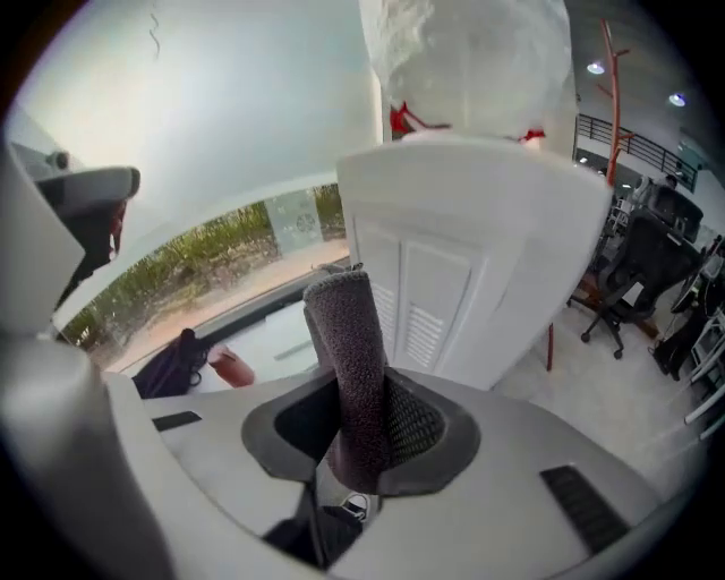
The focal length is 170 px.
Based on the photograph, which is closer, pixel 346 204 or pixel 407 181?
pixel 407 181

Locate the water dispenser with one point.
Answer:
(480,256)

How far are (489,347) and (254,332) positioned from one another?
65.6 centimetres

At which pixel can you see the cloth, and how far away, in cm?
[347,361], 9.0 cm

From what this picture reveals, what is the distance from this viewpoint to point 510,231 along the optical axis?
0.107 meters

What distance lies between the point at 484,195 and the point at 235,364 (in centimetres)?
55.4

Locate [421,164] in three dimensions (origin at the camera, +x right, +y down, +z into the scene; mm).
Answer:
(53, -111, 134)

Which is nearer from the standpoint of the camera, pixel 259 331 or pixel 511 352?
pixel 511 352

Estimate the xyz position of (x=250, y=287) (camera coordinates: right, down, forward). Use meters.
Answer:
(-0.504, 0.005, 0.688)

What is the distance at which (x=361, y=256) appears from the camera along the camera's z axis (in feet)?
0.899

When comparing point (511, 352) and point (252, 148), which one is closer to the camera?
point (511, 352)

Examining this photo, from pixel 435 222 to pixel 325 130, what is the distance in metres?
0.653

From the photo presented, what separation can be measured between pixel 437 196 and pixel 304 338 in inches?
20.28

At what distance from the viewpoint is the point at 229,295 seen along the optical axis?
0.638m

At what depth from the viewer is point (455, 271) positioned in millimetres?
163

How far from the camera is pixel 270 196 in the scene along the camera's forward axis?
1.642 ft

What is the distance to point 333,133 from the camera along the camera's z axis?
0.521 m

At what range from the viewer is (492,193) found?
104 millimetres

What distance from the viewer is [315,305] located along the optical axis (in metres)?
0.096
